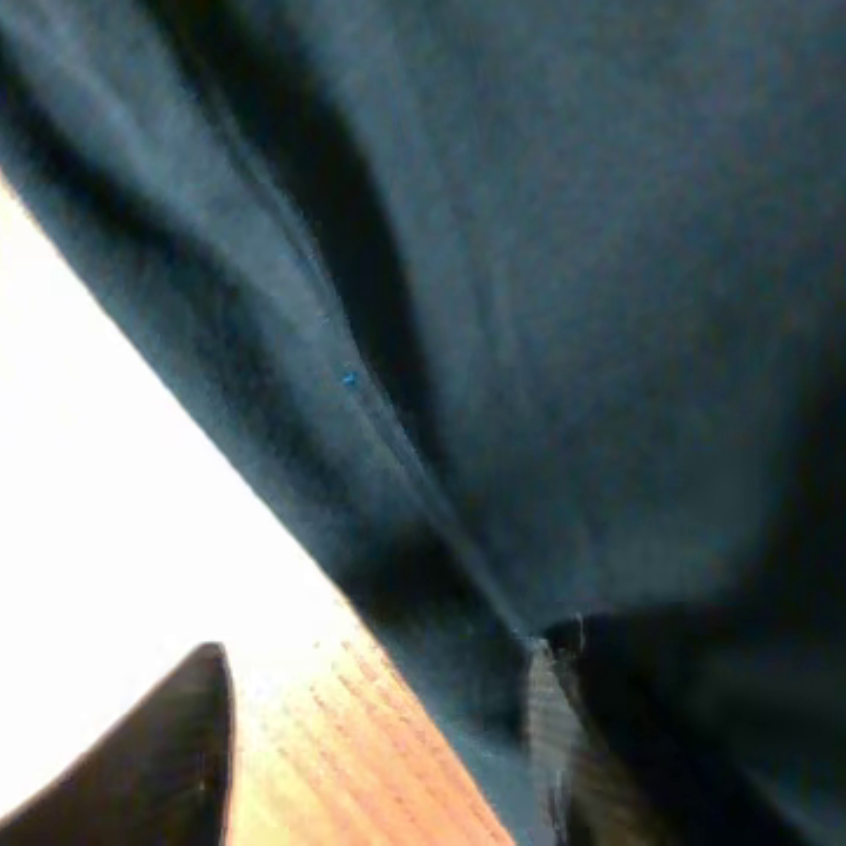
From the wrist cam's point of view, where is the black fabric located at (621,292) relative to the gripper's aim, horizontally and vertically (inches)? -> 1.0 inches right, 2.0 inches up.
